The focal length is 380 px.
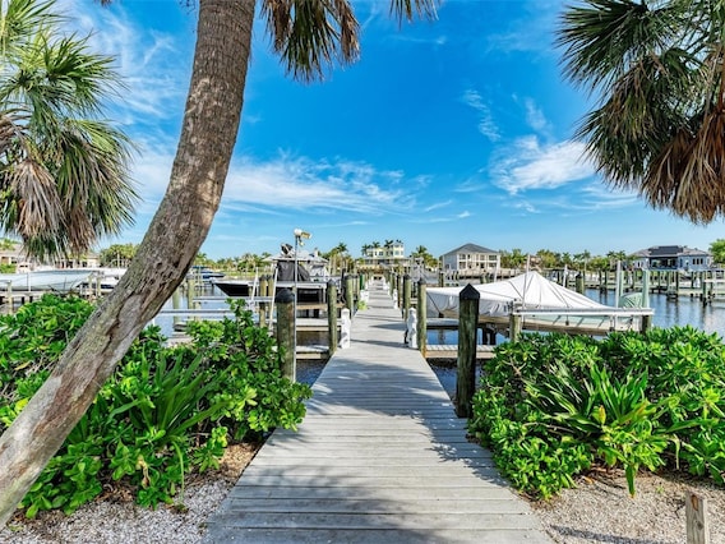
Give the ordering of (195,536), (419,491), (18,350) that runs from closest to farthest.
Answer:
(195,536) < (419,491) < (18,350)

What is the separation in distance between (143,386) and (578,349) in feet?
13.4

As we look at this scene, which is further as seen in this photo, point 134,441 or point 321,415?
point 321,415

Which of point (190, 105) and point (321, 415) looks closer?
point (190, 105)

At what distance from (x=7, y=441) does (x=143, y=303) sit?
76cm

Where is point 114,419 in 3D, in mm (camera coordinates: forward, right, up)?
(3253, -2064, -1234)

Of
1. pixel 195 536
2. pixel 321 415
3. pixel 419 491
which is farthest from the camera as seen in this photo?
pixel 321 415

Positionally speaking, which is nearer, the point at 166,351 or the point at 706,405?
the point at 706,405

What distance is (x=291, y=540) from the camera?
2574 mm

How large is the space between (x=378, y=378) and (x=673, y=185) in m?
4.83

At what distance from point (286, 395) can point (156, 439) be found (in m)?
1.28

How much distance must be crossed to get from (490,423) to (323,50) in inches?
165

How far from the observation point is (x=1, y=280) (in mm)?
24396

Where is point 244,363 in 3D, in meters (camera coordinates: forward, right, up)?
(4.14, -1.26, -0.99)

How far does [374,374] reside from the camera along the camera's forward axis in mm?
6741

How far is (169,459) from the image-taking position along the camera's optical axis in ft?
10.5

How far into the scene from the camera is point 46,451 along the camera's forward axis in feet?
5.50

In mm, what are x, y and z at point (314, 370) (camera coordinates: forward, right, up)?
(10351, -1275, -2696)

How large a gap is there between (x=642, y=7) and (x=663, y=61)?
52 cm

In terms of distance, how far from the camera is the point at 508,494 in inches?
119

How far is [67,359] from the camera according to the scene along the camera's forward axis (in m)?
1.70

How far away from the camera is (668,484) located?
3.10 meters

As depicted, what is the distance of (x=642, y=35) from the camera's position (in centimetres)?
318
